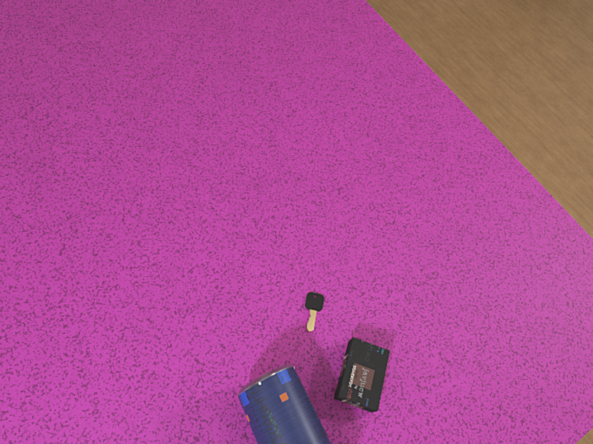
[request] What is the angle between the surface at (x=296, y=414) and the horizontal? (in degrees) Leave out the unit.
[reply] 18
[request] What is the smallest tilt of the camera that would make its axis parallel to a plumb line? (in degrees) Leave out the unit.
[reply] 30
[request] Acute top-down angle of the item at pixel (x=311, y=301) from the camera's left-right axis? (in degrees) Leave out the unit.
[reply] 79
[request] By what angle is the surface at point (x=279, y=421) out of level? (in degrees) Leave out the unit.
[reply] 14
